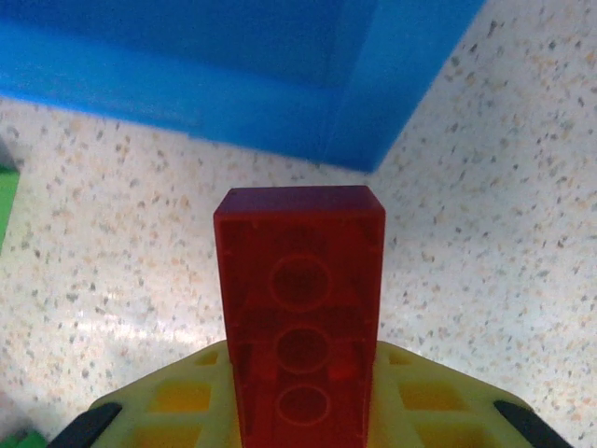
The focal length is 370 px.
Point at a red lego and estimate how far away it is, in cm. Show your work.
Location: (301, 247)
Endpoints: (225, 316), (378, 316)
Apparent size = 378 - 225 = 153 px
Real size: about 3.2 cm
Distance = focal length * real size / apparent size = 370 * 3.2 / 153 = 7.7 cm
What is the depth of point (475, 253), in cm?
14.0
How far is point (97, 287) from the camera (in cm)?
14.4
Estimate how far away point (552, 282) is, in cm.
14.3
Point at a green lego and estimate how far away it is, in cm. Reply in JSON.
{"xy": [9, 177], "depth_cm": 13.0}
